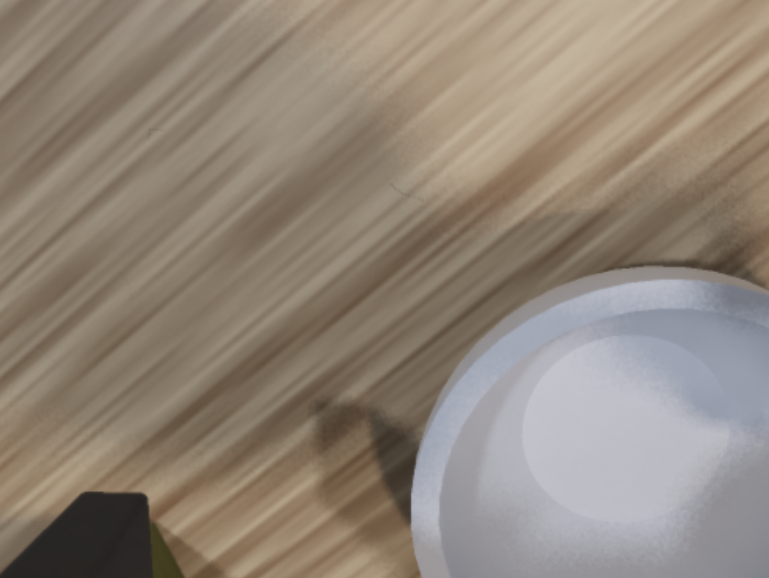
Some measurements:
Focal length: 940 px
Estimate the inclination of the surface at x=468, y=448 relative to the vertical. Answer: 34°
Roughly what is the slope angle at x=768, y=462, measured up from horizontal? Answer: 46°
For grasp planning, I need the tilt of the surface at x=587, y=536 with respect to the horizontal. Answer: 39°
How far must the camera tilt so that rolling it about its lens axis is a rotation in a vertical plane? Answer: 71°
